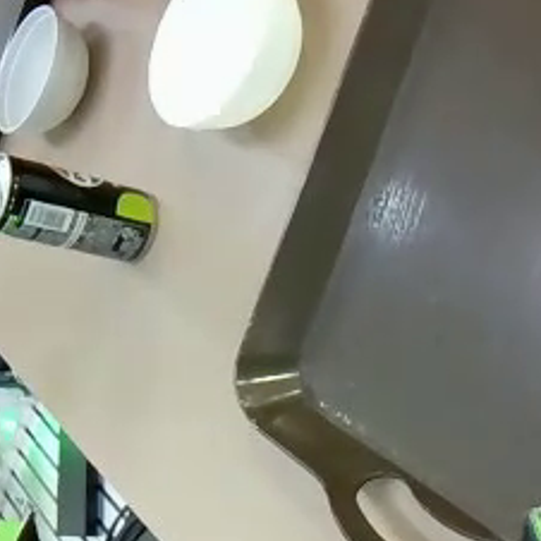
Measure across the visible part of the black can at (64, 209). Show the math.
Actual size ≈ 4.8 cm
Edges: (57, 244), (73, 172)
Size in the image = sqrt((73 - 57)^2 + (244 - 172)^2) = 74 px
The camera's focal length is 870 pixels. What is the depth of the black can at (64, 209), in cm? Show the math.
Depth = focal length * actual size / size in the image = 870 * 4.8 / 74 = 56.4 cm
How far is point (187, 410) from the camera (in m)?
0.53
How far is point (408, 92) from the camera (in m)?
0.43
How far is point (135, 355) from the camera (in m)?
0.58
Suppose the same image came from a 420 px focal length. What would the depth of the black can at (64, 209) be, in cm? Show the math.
Depth = focal length * actual size / size in the image = 420 * 4.8 / 74 = 27.2 cm
